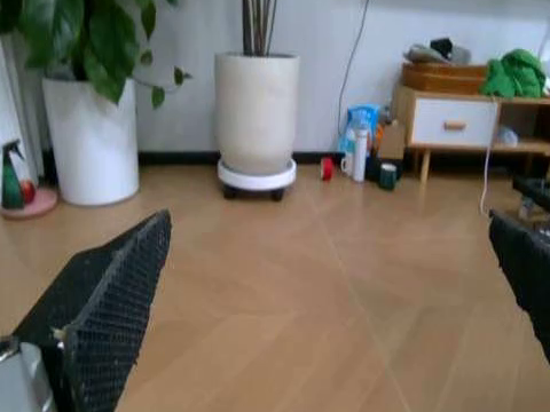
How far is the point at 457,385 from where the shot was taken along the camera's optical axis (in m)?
0.932

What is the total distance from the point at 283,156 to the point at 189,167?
2.204 ft

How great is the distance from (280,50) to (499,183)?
4.666 feet

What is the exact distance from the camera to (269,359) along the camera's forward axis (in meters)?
0.984

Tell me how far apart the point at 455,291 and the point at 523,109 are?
1583 millimetres

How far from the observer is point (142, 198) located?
1.811m

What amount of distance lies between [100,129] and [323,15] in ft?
4.202

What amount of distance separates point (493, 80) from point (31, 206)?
7.830 feet

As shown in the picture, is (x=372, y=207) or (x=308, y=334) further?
(x=372, y=207)

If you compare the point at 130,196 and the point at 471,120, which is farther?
the point at 471,120

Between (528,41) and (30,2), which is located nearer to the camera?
(30,2)

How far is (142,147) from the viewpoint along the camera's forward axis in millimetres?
2212

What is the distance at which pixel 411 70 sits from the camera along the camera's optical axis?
2.076 meters

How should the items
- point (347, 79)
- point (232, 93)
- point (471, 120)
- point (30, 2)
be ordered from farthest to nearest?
1. point (347, 79)
2. point (471, 120)
3. point (232, 93)
4. point (30, 2)

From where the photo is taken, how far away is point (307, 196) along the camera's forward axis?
6.241 feet

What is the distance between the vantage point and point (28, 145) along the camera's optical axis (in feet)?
5.902

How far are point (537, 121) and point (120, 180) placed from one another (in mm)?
2523

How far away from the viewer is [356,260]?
1409 millimetres

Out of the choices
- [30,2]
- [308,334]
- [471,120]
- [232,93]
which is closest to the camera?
[308,334]

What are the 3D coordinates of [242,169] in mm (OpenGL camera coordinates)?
(-152, 128, -1770)

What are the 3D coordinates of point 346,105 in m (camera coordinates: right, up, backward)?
(0.441, 0.461, -2.271)

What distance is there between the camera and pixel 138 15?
192.3cm

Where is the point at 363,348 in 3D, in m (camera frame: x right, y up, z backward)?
(0.250, -0.300, -1.027)
